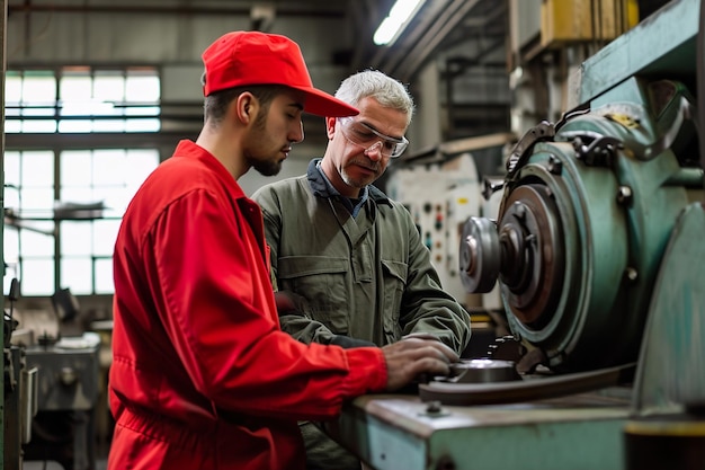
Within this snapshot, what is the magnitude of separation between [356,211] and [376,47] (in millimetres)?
5609

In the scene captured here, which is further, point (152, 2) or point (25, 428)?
point (152, 2)

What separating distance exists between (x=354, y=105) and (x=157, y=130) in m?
6.50

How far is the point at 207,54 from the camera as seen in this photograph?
1.44 metres

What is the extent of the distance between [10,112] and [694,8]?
7354 millimetres

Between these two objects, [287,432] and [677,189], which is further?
[287,432]

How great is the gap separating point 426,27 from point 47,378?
3318 millimetres

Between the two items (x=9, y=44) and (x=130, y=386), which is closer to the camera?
(x=130, y=386)

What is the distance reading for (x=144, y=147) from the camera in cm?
831

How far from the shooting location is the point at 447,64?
26.6 feet

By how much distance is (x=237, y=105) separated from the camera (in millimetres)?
1364

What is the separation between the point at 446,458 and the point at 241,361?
0.34 meters

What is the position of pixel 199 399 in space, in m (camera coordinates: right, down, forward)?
(-0.23, 0.25, 1.26)

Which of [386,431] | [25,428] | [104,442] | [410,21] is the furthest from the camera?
[104,442]

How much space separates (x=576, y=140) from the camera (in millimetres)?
1181

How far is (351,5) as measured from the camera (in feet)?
26.6

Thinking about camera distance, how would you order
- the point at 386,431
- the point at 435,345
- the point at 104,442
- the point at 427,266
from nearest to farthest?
the point at 386,431 < the point at 435,345 < the point at 427,266 < the point at 104,442

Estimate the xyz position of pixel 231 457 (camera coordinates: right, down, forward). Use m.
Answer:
(-0.18, 0.33, 1.27)

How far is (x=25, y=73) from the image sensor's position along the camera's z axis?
840 cm

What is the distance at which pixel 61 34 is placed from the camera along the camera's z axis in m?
8.43

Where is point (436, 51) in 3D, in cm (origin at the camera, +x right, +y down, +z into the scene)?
(70, -153, 704)

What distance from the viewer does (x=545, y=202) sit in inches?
48.0

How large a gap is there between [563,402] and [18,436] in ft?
7.10
